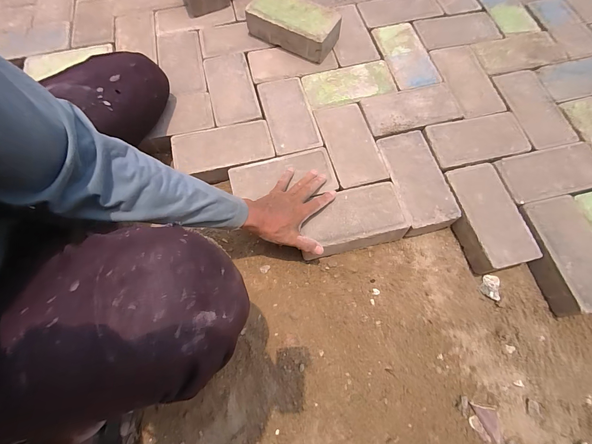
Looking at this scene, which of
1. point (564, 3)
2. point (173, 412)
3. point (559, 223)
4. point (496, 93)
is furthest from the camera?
point (564, 3)

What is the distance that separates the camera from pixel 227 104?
2.155 ft

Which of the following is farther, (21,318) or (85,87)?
(85,87)

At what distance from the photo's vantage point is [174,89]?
675 millimetres

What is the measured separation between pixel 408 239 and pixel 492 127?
1.002ft

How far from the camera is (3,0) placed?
2.664 ft

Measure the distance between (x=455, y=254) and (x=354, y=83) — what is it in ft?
1.45

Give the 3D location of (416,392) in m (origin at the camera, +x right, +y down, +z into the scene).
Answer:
(0.210, 0.298, 0.502)

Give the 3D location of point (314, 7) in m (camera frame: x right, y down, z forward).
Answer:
(0.043, -0.503, 0.677)

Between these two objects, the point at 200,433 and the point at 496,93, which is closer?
the point at 200,433

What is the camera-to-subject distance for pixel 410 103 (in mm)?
647

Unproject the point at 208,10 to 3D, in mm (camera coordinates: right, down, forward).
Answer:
(-238, -575, 784)

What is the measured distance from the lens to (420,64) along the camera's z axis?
679 millimetres

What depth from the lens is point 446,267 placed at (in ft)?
1.94

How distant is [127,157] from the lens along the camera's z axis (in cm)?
33.7

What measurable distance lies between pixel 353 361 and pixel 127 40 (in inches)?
36.33

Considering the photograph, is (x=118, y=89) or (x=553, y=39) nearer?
(x=118, y=89)

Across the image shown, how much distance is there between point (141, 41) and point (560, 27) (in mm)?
1066

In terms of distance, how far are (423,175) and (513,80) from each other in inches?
13.90

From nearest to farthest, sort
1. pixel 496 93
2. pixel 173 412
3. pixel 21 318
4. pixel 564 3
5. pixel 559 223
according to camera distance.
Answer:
pixel 21 318, pixel 173 412, pixel 559 223, pixel 496 93, pixel 564 3

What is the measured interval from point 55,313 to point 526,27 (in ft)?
3.53

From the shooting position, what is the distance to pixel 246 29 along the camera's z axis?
74.0cm

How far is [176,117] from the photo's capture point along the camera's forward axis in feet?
2.13
